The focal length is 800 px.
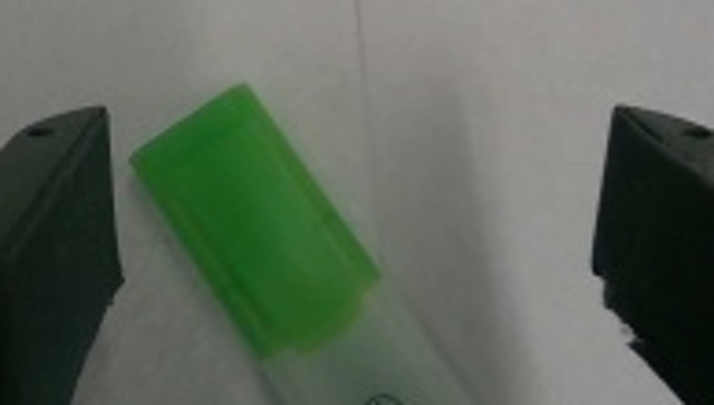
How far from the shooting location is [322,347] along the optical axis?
0.128 metres

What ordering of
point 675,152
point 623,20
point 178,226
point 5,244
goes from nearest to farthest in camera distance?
1. point 5,244
2. point 675,152
3. point 178,226
4. point 623,20

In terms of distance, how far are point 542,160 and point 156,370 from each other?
0.078 metres

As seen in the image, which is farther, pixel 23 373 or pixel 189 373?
pixel 189 373

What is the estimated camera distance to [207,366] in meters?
0.141

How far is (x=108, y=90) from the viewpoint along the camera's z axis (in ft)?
0.462

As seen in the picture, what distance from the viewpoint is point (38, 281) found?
0.074 metres

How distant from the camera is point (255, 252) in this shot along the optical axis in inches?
5.04

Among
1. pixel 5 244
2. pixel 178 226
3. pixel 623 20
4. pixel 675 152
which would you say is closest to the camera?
pixel 5 244

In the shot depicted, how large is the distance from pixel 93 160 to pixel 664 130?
0.066m

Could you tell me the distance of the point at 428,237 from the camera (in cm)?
14.6

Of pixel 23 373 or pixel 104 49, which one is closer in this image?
pixel 23 373

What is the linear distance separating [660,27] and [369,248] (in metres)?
0.069

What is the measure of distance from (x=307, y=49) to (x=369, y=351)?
0.055 metres

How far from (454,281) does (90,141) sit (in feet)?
0.251

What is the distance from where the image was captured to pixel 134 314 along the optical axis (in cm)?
14.0

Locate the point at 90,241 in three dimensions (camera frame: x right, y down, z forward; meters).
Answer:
(-0.031, 0.004, 0.091)

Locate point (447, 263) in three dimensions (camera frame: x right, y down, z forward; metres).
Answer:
(0.016, 0.010, 0.146)

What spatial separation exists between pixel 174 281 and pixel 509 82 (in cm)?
7.1

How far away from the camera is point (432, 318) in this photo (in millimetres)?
146

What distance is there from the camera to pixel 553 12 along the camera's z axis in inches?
5.95

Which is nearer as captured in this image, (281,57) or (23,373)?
(23,373)

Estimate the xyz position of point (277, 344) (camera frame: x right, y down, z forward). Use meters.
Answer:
(-0.013, 0.022, 0.129)
